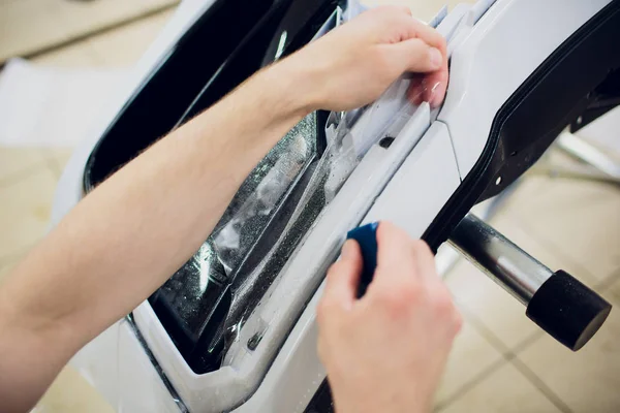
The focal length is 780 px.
the chrome metal tube at (x=499, y=258) depth (from camera) ... 32.3 in
the black rubber cap at (x=567, y=310) depth (from camera) ... 29.6 in
point (x=406, y=204) depth (from camera) ... 28.1 in
point (x=226, y=172) camera distance ... 28.8 in
distance the chrome metal tube at (x=499, y=258) to the black rubber cap at (x=567, y=310) ... 3.8 in
distance from camera to point (x=290, y=101) ... 28.8 in
real distance point (x=226, y=172) to point (x=367, y=339) ... 8.7 in
point (x=367, y=339) z-depth ... 24.0 in
